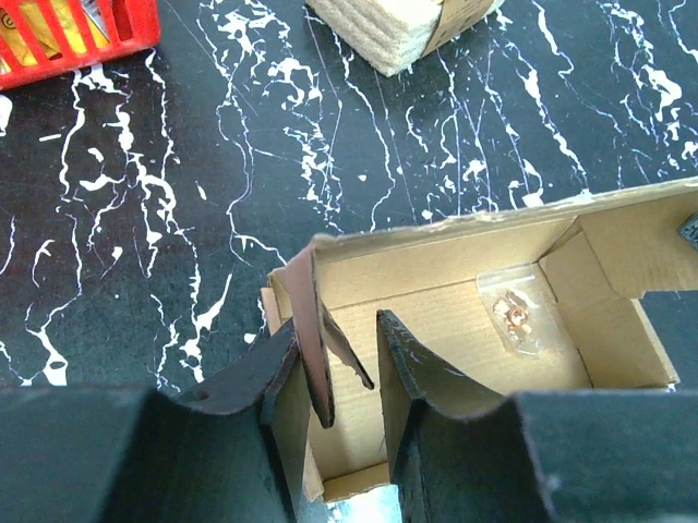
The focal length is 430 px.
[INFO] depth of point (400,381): 8.5 cm
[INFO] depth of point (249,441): 6.2 cm
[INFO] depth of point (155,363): 22.4 cm
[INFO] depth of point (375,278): 22.7 cm
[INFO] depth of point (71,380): 21.5 cm
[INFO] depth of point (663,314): 28.1 cm
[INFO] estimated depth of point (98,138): 26.3 cm
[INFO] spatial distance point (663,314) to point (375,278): 20.5 cm
